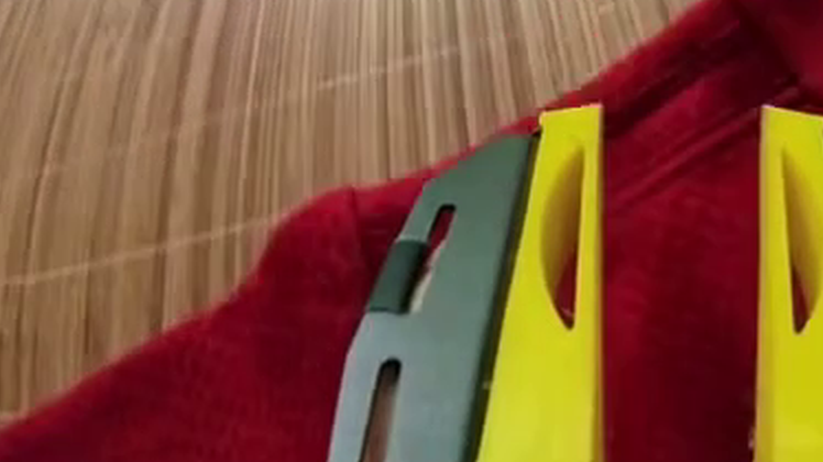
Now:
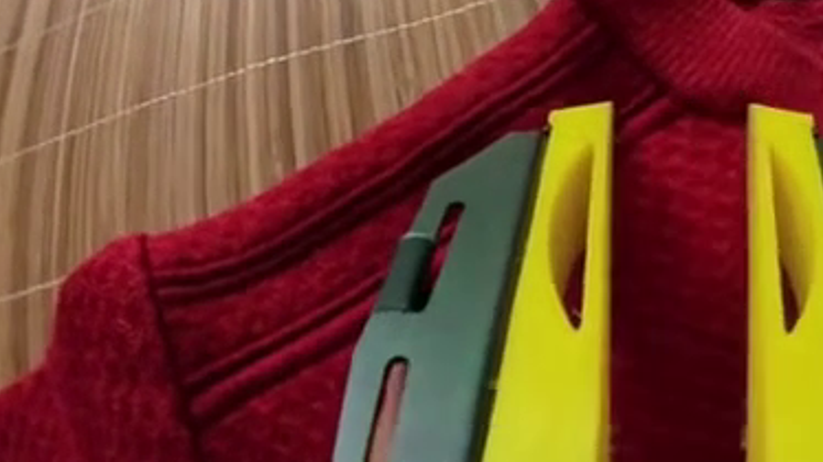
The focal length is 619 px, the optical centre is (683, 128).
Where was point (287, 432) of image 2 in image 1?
hidden
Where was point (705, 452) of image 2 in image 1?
hidden
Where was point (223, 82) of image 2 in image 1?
[396, 76]
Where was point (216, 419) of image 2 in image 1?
hidden
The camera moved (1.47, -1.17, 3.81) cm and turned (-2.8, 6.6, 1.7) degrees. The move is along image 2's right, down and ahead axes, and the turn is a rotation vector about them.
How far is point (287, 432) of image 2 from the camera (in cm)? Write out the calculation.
In image 1: hidden, so can't triangulate
Estimated depth ≈ 12.2 cm
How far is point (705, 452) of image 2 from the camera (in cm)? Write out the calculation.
In image 1: hidden, so can't triangulate
Estimated depth ≈ 13.8 cm
